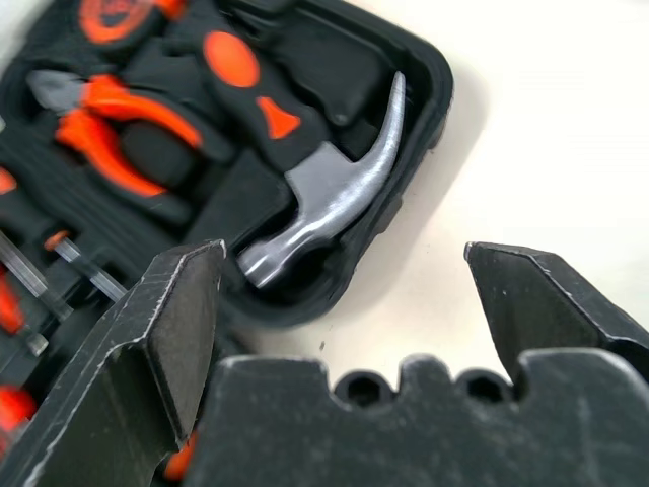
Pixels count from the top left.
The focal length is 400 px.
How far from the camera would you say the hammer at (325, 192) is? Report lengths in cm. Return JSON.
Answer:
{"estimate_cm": 17.1}
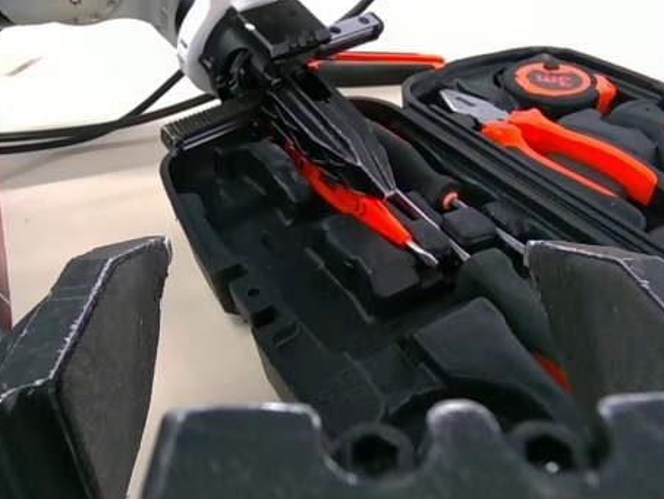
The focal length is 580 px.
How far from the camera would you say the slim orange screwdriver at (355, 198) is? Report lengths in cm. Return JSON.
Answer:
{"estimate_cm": 25.9}
